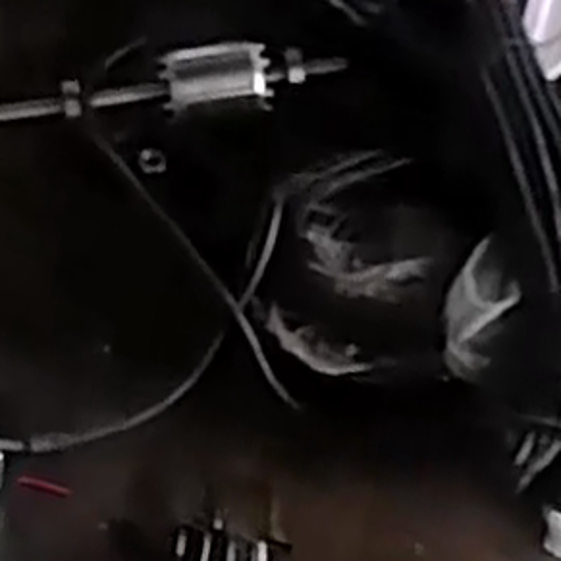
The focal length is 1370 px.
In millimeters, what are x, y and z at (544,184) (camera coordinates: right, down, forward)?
(136, -49, 714)

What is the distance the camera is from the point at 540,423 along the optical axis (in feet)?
2.13

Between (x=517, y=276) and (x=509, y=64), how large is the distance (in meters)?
0.12

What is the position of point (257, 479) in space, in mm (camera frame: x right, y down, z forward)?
(-12, 103, 706)

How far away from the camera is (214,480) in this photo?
70.7cm

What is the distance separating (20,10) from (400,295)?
0.34 m

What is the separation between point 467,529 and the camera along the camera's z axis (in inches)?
27.74

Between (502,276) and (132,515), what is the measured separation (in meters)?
0.23

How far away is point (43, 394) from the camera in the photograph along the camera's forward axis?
74.1 cm

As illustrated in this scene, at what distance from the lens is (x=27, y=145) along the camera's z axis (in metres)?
0.81

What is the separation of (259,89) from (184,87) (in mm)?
44

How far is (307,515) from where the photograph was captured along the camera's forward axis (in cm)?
70.5

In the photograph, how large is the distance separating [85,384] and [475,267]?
220mm

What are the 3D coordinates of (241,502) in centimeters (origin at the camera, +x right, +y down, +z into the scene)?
(-2.0, 11.6, 70.9)

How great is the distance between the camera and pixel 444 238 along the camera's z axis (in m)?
0.74

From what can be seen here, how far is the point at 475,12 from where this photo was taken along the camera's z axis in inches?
30.28

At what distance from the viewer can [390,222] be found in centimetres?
75.0

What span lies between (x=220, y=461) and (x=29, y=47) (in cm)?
32.3
